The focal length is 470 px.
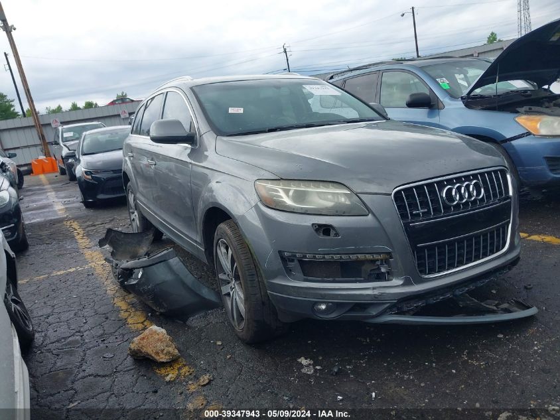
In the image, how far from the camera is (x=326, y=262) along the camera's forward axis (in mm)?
2441

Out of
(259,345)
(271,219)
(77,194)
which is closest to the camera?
(271,219)

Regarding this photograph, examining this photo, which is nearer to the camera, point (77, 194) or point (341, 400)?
point (341, 400)

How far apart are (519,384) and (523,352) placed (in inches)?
11.6

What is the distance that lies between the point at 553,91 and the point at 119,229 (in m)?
6.08

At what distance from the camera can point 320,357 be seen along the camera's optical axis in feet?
9.09

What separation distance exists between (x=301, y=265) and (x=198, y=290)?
45.8 inches

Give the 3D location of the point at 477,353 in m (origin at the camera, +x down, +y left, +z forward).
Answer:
(0.79, -1.09, 2.59)

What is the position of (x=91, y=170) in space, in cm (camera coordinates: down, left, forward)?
(-74, 349, 874)

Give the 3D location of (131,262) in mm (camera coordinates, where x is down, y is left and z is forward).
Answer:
(382, 1087, 3436)

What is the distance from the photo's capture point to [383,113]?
162 inches

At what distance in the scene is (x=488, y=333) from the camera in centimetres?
276

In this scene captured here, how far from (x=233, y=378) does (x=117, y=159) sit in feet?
23.1

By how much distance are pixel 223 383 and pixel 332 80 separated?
5.81 m

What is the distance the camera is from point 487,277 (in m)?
2.66

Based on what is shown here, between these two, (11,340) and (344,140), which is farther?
(344,140)

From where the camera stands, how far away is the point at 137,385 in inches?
107

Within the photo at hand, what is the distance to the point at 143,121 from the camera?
5.19 metres

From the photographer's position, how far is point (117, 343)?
3.29 metres

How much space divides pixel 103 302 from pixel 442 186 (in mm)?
3011

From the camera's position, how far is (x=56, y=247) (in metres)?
6.37

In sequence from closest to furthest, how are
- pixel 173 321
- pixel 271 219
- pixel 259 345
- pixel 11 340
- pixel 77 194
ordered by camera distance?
pixel 11 340 → pixel 271 219 → pixel 259 345 → pixel 173 321 → pixel 77 194

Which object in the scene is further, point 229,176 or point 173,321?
point 173,321
